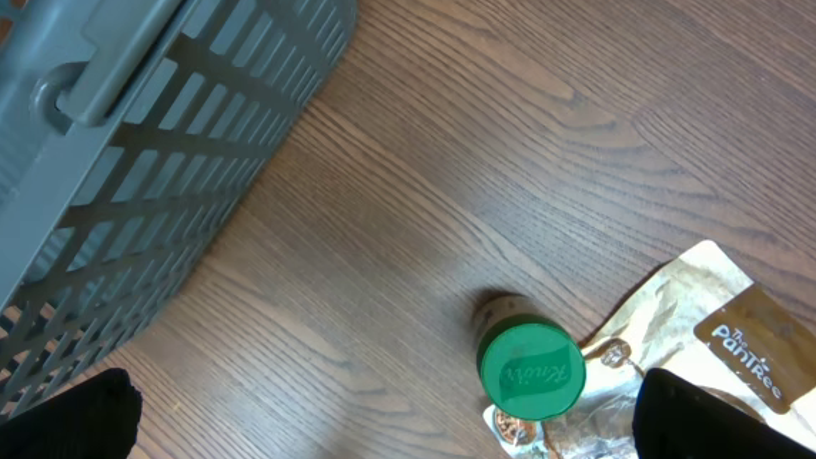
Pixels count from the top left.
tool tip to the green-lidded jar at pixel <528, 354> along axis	6 in
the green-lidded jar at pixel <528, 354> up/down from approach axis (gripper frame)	5 in down
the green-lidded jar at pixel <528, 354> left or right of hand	right
